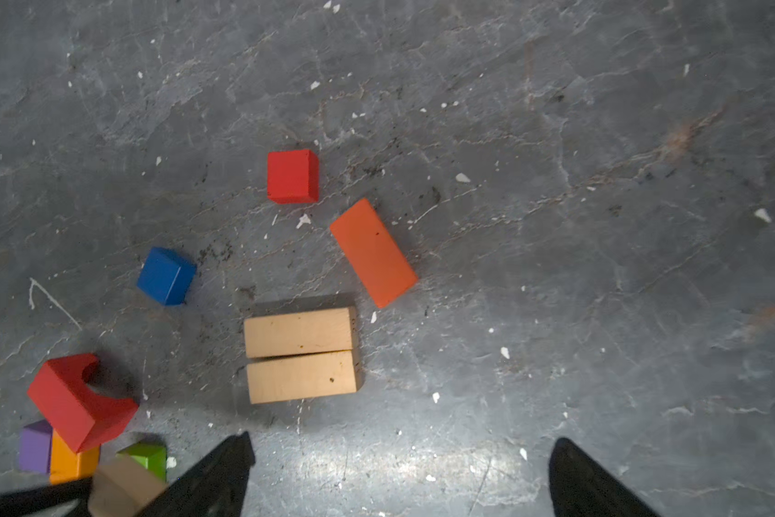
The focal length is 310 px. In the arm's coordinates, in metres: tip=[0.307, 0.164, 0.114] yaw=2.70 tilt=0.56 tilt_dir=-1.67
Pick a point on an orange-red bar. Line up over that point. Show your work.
Orange-red bar: at (374, 252)
Going straight down, the gripper lands at: (430, 370)
Offset right in the image ≈ -0.032 m
Offset up in the image ≈ 0.069 m
Image right, in the arm's axes = (cos(yaw), sin(yaw)) = (cos(2.70), sin(2.70)) = (-0.904, 0.427)
Image up, in the arm's axes = (-sin(yaw), cos(yaw)) = (-0.427, -0.904)
Move = offset right × image right + offset up × image up = -0.032 × (-0.904, 0.427) + 0.069 × (-0.427, -0.904) = (-0.001, -0.076) m
Goal = tip + move = (0.307, 0.164) + (-0.001, -0.076) = (0.306, 0.088) m
Distance to move = √((-0.001)² + (-0.076)²) = 0.076 m
Already lined up (within 0.02 m)? 0.076 ≥ 0.02, so no
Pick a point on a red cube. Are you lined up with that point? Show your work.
Red cube: at (293, 175)
Going straight down, the gripper lands at: (430, 370)
Offset right in the image ≈ -0.086 m
Offset up in the image ≈ 0.118 m
Image right, in the arm's axes = (cos(yaw), sin(yaw)) = (cos(2.70), sin(2.70)) = (-0.904, 0.427)
Image up, in the arm's axes = (-sin(yaw), cos(yaw)) = (-0.427, -0.904)
Move = offset right × image right + offset up × image up = -0.086 × (-0.904, 0.427) + 0.118 × (-0.427, -0.904) = (0.027, -0.143) m
Goal = tip + move = (0.307, 0.164) + (0.027, -0.143) = (0.334, 0.021) m
Distance to move = √(0.027² + (-0.143)²) = 0.146 m
Lined up (within 0.02 m)? 0.146 ≥ 0.02, so no
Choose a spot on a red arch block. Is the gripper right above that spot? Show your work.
Red arch block: at (78, 404)
Going straight down, the gripper lands at: (430, 370)
Offset right in the image ≈ -0.239 m
Offset up in the image ≈ -0.025 m
Image right, in the arm's axes = (cos(yaw), sin(yaw)) = (cos(2.70), sin(2.70)) = (-0.904, 0.427)
Image up, in the arm's axes = (-sin(yaw), cos(yaw)) = (-0.427, -0.904)
Move = offset right × image right + offset up × image up = -0.239 × (-0.904, 0.427) + (-0.025) × (-0.427, -0.904) = (0.227, -0.079) m
Goal = tip + move = (0.307, 0.164) + (0.227, -0.079) = (0.534, 0.085) m
Distance to move = √(0.227² + (-0.079)²) = 0.240 m
Lined up (within 0.02 m)? 0.240 ≥ 0.02, so no
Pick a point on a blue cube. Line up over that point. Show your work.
Blue cube: at (165, 276)
Going straight down, the gripper lands at: (430, 370)
Offset right in the image ≈ -0.183 m
Offset up in the image ≈ 0.058 m
Image right, in the arm's axes = (cos(yaw), sin(yaw)) = (cos(2.70), sin(2.70)) = (-0.904, 0.427)
Image up, in the arm's axes = (-sin(yaw), cos(yaw)) = (-0.427, -0.904)
Move = offset right × image right + offset up × image up = -0.183 × (-0.904, 0.427) + 0.058 × (-0.427, -0.904) = (0.141, -0.131) m
Goal = tip + move = (0.307, 0.164) + (0.141, -0.131) = (0.448, 0.033) m
Distance to move = √(0.141² + (-0.131)²) = 0.192 m
Already lined up (within 0.02 m)? 0.192 ≥ 0.02, so no
